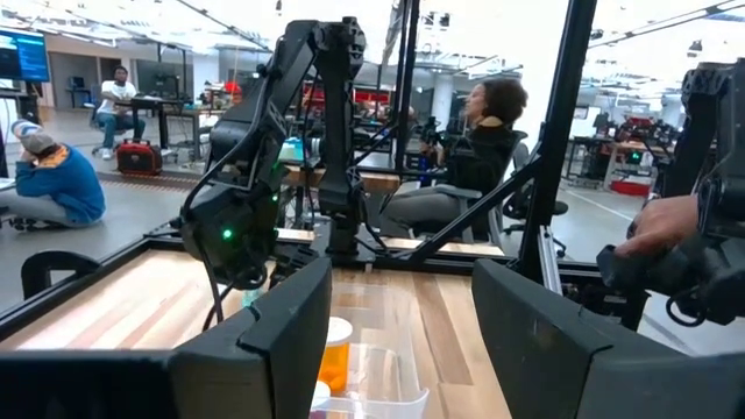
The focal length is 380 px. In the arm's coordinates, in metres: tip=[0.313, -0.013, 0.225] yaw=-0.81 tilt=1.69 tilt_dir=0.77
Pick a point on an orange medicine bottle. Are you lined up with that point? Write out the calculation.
Orange medicine bottle: pixel (334, 362)
Where the gripper would land, going straight down: below the picture
Error right in the picture ~ -0.038 m
Error up in the picture ~ 0.256 m
Picture right, in the arm's axes = (cos(yaw), sin(yaw)) = (cos(-0.81), sin(-0.81)) = (0.689, -0.724)
Picture up, in the arm's axes = (-sin(yaw), cos(yaw)) = (0.724, 0.689)
Move = error right * picture right + error up * picture up = -0.038 * (0.689, -0.724) + 0.256 * (0.724, 0.689) = (0.159, 0.204) m
New position = tip + move = (0.313, -0.013) + (0.159, 0.204) = (0.472, 0.191) m
Length of the move = sqrt(0.159**2 + 0.204**2) = 0.259 m
Lined up (within 0.02 m)? 0.259 >= 0.02, so no
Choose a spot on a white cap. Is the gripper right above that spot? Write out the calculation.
White cap: pixel (340, 326)
Where the gripper would land, going straight down: below the picture
Error right in the picture ~ -0.035 m
Error up in the picture ~ 0.262 m
Picture right, in the arm's axes = (cos(yaw), sin(yaw)) = (cos(-0.81), sin(-0.81)) = (0.689, -0.724)
Picture up, in the arm's axes = (-sin(yaw), cos(yaw)) = (0.724, 0.689)
Move = error right * picture right + error up * picture up = -0.035 * (0.689, -0.724) + 0.262 * (0.724, 0.689) = (0.166, 0.206) m
New position = tip + move = (0.313, -0.013) + (0.166, 0.206) = (0.479, 0.193) m
Length of the move = sqrt(0.166**2 + 0.206**2) = 0.265 m
Lined up (within 0.02 m)? 0.265 >= 0.02, so no
